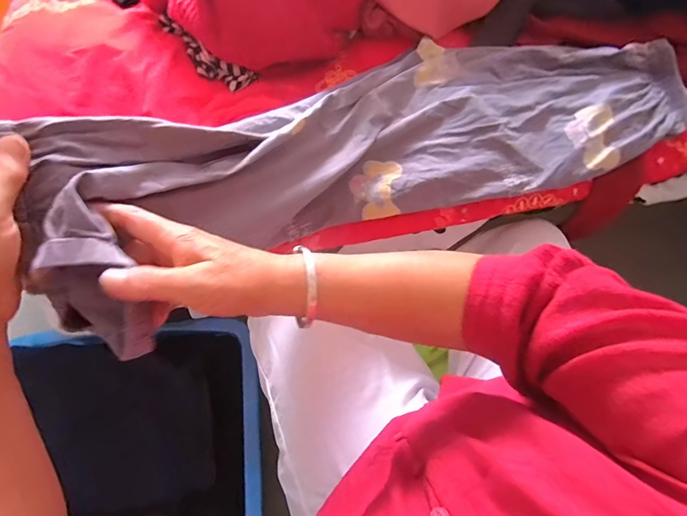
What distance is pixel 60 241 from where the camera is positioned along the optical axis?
0.767 ft

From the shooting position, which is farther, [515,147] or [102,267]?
[515,147]

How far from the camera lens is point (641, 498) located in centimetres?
20.2

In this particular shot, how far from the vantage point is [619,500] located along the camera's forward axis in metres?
0.21

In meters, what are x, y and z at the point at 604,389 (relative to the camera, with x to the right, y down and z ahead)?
(0.151, 0.076, 0.239)

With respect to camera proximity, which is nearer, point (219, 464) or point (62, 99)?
point (62, 99)

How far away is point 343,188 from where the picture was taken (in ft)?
1.68

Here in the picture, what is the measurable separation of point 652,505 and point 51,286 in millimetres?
360

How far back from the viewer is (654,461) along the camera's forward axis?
0.701 feet

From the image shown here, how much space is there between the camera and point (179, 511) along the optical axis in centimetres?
57.2

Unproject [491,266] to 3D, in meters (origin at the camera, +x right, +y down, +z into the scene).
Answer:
(0.109, 0.006, 0.297)

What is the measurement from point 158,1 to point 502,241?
0.66 metres

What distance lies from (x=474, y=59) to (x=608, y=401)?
0.50 meters

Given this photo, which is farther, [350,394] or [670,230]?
[670,230]

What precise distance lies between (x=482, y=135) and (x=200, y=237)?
0.41 metres

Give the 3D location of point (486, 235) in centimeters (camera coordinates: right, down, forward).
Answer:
(22.4, -3.7, 63.0)

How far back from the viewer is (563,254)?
288 mm

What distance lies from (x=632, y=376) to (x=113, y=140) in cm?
36.0

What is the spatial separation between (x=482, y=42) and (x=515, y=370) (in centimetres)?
53.3

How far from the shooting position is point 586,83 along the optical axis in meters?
0.55

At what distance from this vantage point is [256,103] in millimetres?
572

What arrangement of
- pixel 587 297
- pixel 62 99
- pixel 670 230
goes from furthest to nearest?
pixel 670 230 → pixel 62 99 → pixel 587 297

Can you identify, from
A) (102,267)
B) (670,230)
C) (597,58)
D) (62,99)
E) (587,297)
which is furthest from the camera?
(670,230)
